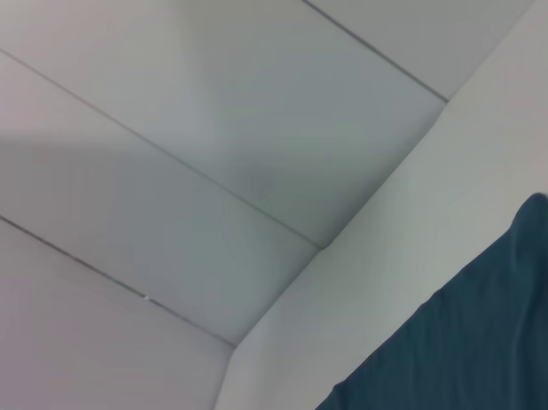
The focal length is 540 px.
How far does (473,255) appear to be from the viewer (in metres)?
0.575

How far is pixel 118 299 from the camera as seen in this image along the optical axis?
123.2 cm

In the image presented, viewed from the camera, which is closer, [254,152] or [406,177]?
[406,177]

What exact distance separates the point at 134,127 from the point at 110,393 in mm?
529

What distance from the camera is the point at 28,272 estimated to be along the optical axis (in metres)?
1.161

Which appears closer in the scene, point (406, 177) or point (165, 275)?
point (406, 177)

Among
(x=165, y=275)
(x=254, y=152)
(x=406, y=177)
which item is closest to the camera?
(x=406, y=177)

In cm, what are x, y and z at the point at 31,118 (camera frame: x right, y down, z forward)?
(-47.2, -16.9, 106.4)

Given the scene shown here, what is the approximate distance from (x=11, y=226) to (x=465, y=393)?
106.5 centimetres

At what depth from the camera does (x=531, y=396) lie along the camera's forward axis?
400 millimetres

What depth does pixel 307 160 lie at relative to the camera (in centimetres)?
98.9

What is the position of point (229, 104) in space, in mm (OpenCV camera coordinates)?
(-80, -180, 960)

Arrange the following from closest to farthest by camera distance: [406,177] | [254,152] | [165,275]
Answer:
1. [406,177]
2. [254,152]
3. [165,275]

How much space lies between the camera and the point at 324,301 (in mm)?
918

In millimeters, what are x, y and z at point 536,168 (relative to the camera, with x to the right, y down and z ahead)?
(272, -38, 556)

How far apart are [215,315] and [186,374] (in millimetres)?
142

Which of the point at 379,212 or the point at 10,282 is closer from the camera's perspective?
the point at 379,212

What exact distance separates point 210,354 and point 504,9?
3.056 feet

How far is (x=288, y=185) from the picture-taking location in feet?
3.364

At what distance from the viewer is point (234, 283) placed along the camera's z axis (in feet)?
3.909

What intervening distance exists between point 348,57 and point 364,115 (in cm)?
10.4

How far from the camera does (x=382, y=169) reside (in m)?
0.967

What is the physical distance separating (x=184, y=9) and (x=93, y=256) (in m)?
0.615
